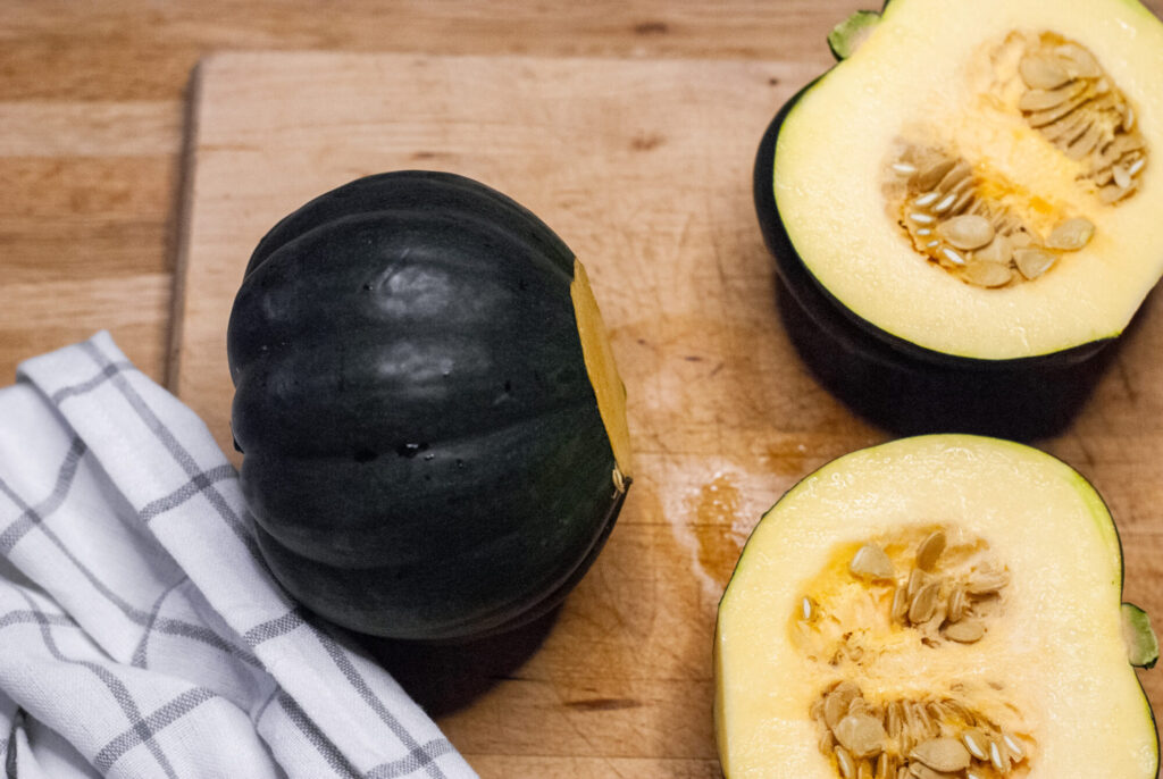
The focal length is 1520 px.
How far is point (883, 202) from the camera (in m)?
0.426
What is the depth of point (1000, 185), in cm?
44.0
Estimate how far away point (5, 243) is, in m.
0.487
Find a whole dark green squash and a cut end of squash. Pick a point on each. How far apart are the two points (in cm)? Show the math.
Whole dark green squash: pixel (424, 408), depth ≈ 37.1 cm
Cut end of squash: pixel (602, 374), depth ≈ 40.6 cm
Offset across the image ≈ 4.5 cm
Depth offset = 40.6 − 37.1 = 3.5 cm
Straight-line distance = √(offset across the image² + depth offset²) = √(4.5² + 3.5²) = 5.7 cm
